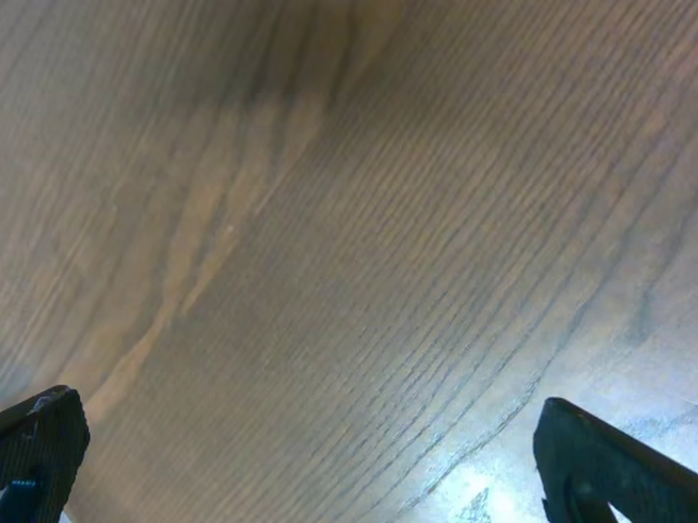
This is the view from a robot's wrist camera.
depth to the spot at pixel (656, 260) (m):
0.22
the spot at pixel (688, 361) depth value (m):
0.22
the spot at pixel (637, 230) distance to camera (m):
0.22
the spot at pixel (466, 38) camera range (m):
0.23
measured depth of the spot at pixel (618, 366) (m):
0.22
the spot at pixel (425, 234) compared to the spot at pixel (124, 356), nearer:
spot at pixel (425, 234)
